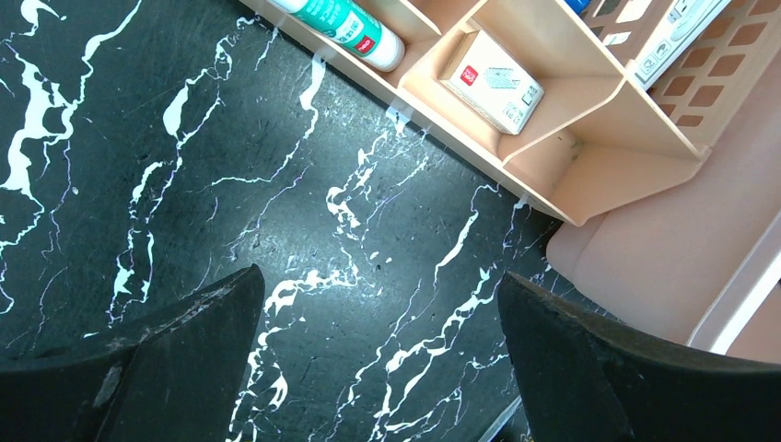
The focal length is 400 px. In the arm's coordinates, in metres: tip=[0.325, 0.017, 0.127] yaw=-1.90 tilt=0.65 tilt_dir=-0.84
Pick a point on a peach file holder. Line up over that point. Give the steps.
Peach file holder: at (600, 151)
Going straight down, the gripper lands at: (319, 203)
Gap right in the picture ~ 0.199 m
Gap up in the picture ~ 0.026 m
Picture right, in the arm's axes = (cos(yaw), sin(yaw)) = (cos(-1.90), sin(-1.90)) = (-0.323, -0.946)
Picture up, in the arm's axes = (-sin(yaw), cos(yaw)) = (0.946, -0.323)
Move = gap right * picture right + gap up * picture up = 0.199 * (-0.323, -0.946) + 0.026 * (0.946, -0.323) = (-0.040, -0.197) m
Goal = tip + move = (0.325, 0.017) + (-0.040, -0.197) = (0.285, -0.180) m
Distance to move = sqrt((-0.040)**2 + (-0.197)**2) = 0.201 m
Lined up before moving (within 0.02 m)? 0.201 >= 0.02, so no
